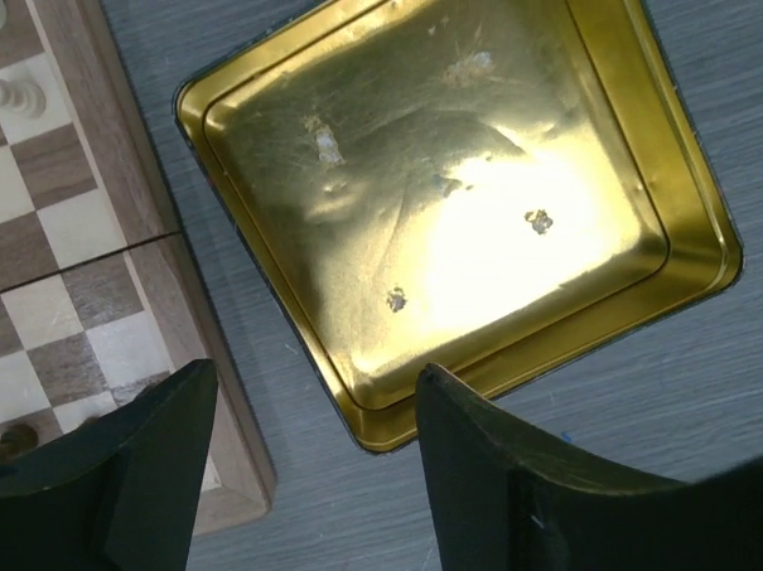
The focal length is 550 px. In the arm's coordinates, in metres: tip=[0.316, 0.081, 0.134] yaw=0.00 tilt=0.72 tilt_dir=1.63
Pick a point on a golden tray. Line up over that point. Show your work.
Golden tray: pixel (445, 145)
Going straight down, the gripper lands at: (326, 308)
Gap right in the image ≈ 0.055 m
Gap up in the image ≈ 0.076 m
Image right, in the arm's axes = (cos(yaw), sin(yaw)) = (cos(0.00), sin(0.00)) = (1.000, 0.000)
Image up, in the arm's axes = (-sin(yaw), cos(yaw)) = (0.000, 1.000)
Move = gap right * image right + gap up * image up = 0.055 * (1.000, 0.000) + 0.076 * (0.000, 1.000) = (0.055, 0.076) m
Target = tip + move = (0.316, 0.081) + (0.055, 0.076) = (0.371, 0.157) m
Length of the move = sqrt(0.055^2 + 0.076^2) = 0.094 m
Lined up before the move (within 0.02 m)? 0.094 >= 0.02, so no
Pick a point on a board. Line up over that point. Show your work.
Board: pixel (0, 301)
Going straight down, the gripper lands at: (326, 308)
Gap right in the image ≈ -0.149 m
Gap up in the image ≈ 0.005 m
Image right, in the arm's axes = (cos(yaw), sin(yaw)) = (cos(0.00), sin(0.00)) = (1.000, 0.000)
Image up, in the arm's axes = (-sin(yaw), cos(yaw)) = (0.000, 1.000)
Move = gap right * image right + gap up * image up = -0.149 * (1.000, 0.000) + 0.005 * (0.000, 1.000) = (-0.149, 0.005) m
Target = tip + move = (0.316, 0.081) + (-0.149, 0.005) = (0.167, 0.086) m
Length of the move = sqrt((-0.149)^2 + 0.005^2) = 0.149 m
Lined up before the move (within 0.02 m)? 0.149 >= 0.02, so no
